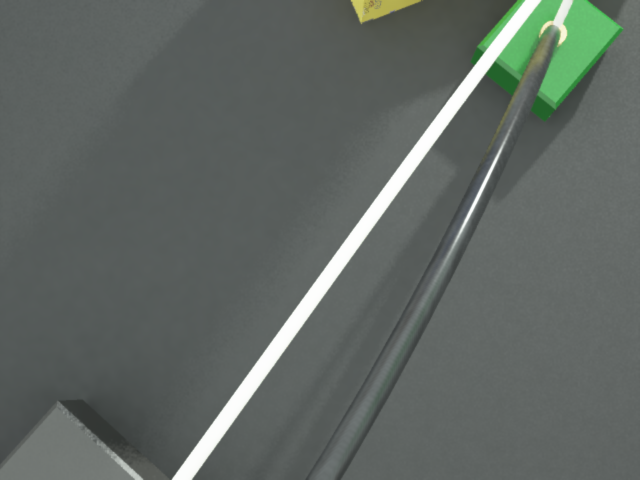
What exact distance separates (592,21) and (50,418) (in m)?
0.331

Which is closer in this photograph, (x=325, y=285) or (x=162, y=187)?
(x=325, y=285)

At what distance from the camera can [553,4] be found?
1.504 feet

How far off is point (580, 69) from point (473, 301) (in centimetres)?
13.0

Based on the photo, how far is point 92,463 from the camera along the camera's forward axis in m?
0.400

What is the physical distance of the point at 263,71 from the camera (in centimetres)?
48.0

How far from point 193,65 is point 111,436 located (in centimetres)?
19.9

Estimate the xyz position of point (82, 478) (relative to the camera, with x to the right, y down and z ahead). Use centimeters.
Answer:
(-10.7, 10.7, 39.9)

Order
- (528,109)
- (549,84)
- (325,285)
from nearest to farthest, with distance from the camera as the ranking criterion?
(325,285) → (528,109) → (549,84)

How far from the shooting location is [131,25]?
0.484 meters

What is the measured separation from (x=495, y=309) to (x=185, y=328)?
16.0cm

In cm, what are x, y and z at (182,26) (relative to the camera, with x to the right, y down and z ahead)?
(-7.5, -11.7, 48.4)

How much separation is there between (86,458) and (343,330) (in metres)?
0.140

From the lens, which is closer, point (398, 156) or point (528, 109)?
point (528, 109)

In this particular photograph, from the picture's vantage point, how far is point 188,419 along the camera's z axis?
44.9 centimetres

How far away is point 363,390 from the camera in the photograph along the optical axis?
0.891 ft

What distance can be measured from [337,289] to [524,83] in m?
0.151

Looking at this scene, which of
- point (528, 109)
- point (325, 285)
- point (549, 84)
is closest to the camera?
point (325, 285)

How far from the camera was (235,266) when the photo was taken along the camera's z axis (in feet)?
1.516

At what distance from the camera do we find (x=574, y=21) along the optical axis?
45.7 centimetres

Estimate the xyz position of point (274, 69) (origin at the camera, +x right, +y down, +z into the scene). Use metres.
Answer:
(-0.025, -0.092, 0.480)

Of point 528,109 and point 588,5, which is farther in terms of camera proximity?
point 588,5

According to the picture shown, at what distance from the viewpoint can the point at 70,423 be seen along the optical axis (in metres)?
0.403
